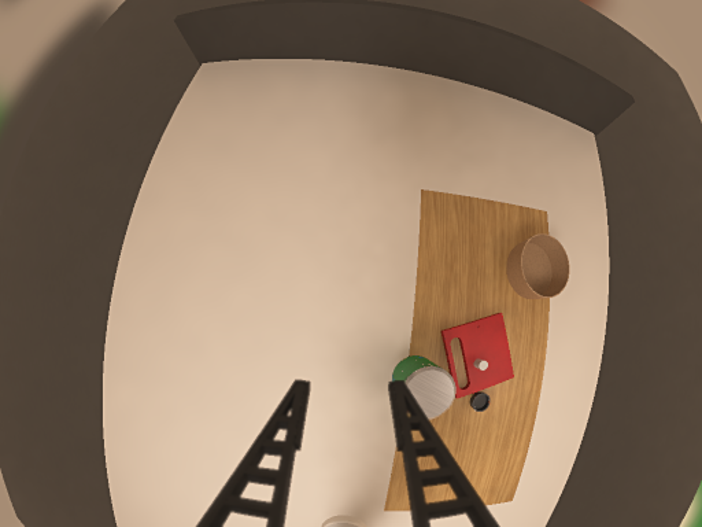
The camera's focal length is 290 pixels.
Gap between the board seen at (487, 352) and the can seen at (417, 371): 2.4 cm
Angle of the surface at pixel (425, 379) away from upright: 89 deg
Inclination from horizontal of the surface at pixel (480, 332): 0 deg
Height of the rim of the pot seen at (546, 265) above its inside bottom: 5.3 cm
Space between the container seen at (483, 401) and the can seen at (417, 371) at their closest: 7.5 cm
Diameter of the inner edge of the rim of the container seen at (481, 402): 2.9 cm
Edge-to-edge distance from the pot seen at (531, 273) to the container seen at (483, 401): 18.2 cm
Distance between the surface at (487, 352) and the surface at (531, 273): 16.9 cm
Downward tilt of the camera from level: 80 deg
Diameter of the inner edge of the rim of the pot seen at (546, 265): 10.6 cm
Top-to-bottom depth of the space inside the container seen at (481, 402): 1.1 cm
